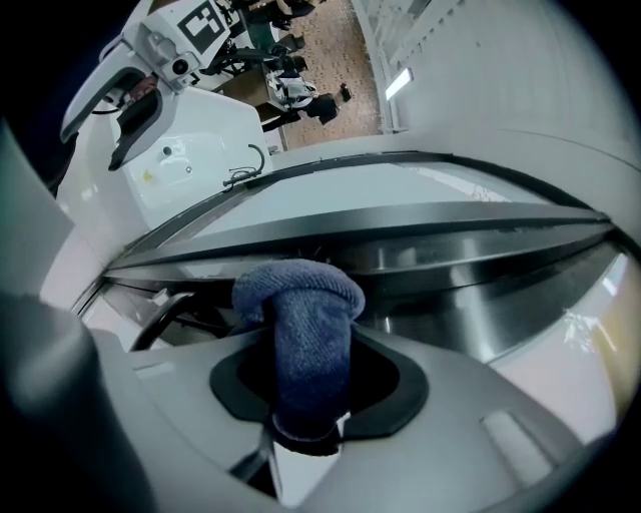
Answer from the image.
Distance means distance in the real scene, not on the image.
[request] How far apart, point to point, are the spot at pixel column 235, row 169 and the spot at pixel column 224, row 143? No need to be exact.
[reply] 34 cm
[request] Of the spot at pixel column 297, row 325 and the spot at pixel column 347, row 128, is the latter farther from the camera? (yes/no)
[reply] yes
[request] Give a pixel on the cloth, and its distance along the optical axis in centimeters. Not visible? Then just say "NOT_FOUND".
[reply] column 301, row 322, 8 cm
